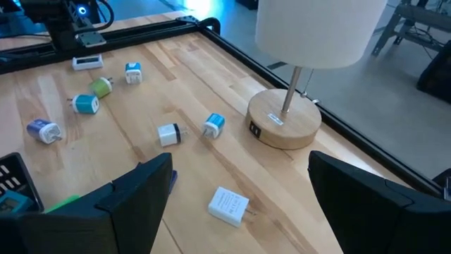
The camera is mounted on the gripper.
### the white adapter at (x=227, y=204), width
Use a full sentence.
The white adapter at (x=227, y=204) is approximately 4.5 cm in width.

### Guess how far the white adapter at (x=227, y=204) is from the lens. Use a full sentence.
In camera coordinates, the white adapter at (x=227, y=204) has a depth of 30.8 cm.

